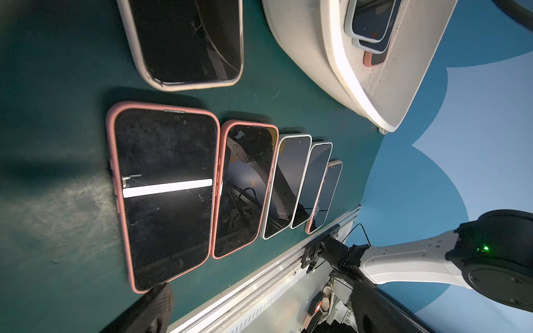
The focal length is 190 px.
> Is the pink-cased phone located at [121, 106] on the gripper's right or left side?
left
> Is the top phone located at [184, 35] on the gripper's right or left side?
left
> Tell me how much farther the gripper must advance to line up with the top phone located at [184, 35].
roughly 3.1 inches
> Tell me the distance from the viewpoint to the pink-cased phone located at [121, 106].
roughly 4.2 inches
